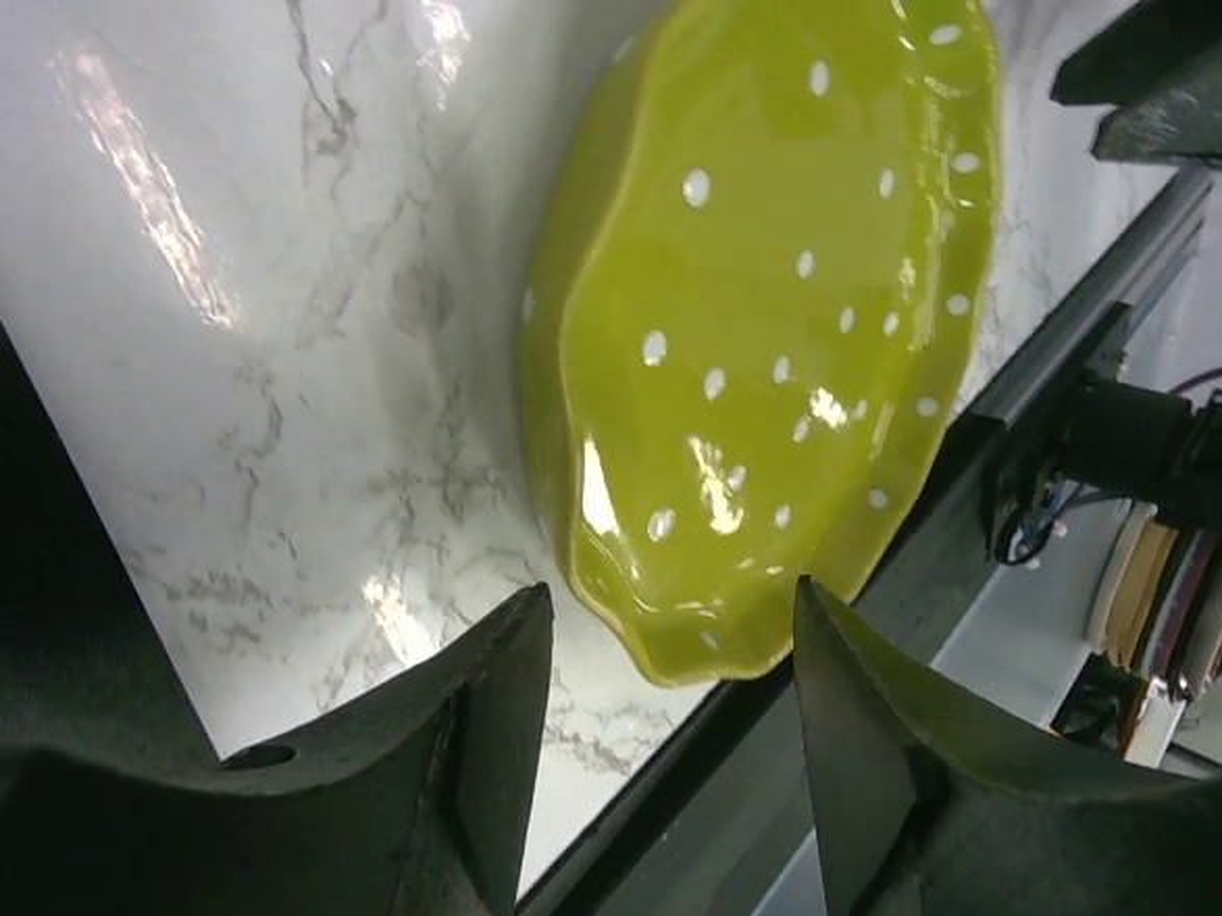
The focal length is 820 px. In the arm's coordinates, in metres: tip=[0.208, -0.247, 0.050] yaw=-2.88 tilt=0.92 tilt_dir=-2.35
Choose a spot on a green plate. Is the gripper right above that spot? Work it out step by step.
Green plate: pixel (752, 307)
Spot straight below the gripper: (570, 556)
Gap right in the image ≈ 0.073 m
Gap up in the image ≈ 0.036 m
Image right, in the arm's axes = (cos(yaw), sin(yaw)) = (cos(-2.88), sin(-2.88)) = (-0.966, -0.259)
Image up, in the arm's axes = (-sin(yaw), cos(yaw)) = (0.259, -0.966)
Move = gap right · image right + gap up · image up = 0.073 · (-0.966, -0.259) + 0.036 · (0.259, -0.966) = (-0.061, -0.054) m
Goal = tip + move = (0.208, -0.247) + (-0.061, -0.054) = (0.147, -0.301) m
Distance to move = √((-0.061)² + (-0.054)²) = 0.081 m
Lined up (within 0.02 m)? 0.081 ≥ 0.02, so no
